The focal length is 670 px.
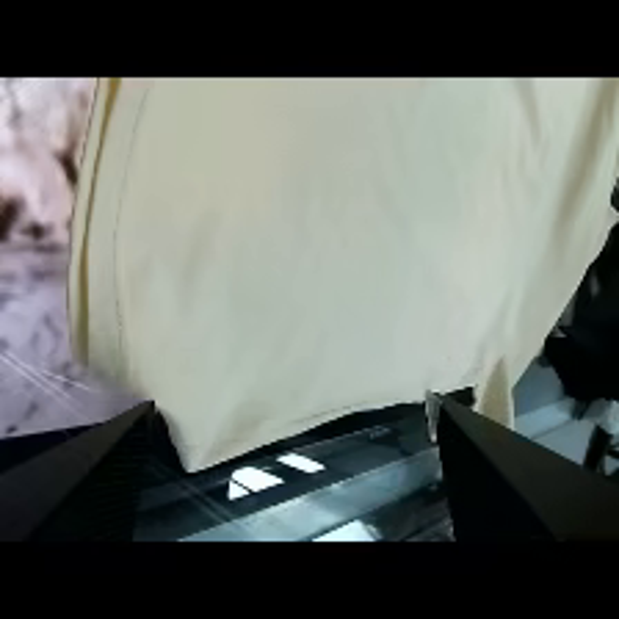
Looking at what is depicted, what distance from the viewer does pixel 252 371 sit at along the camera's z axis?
14.75 inches

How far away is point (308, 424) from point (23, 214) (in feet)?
0.803

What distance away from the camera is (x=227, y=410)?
1.211ft

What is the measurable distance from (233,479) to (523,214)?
34.1cm

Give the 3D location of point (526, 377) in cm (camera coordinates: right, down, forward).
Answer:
(26.2, 6.3, 73.0)

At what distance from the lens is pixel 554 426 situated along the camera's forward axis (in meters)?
0.851

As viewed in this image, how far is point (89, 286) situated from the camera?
0.277 metres

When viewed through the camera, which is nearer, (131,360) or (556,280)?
(131,360)

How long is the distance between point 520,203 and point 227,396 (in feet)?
1.068

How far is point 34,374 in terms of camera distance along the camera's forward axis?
0.281 meters

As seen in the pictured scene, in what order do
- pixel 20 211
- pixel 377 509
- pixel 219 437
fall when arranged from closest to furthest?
pixel 20 211 → pixel 219 437 → pixel 377 509

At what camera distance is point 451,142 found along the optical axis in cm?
43.9

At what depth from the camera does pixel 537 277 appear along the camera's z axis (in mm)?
630

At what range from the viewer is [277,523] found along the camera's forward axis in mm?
432

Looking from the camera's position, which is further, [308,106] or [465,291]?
[465,291]

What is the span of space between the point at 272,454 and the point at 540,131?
33.0 centimetres

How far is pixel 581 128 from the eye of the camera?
57.2 cm

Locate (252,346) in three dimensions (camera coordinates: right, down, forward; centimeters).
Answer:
(-2.0, 1.5, 36.7)

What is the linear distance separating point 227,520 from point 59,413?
145mm

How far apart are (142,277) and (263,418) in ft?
0.459

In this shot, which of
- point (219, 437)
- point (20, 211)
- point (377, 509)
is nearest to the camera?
point (20, 211)

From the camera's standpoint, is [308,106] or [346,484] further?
[346,484]

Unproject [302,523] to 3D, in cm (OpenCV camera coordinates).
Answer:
(1.0, 14.0, 45.5)
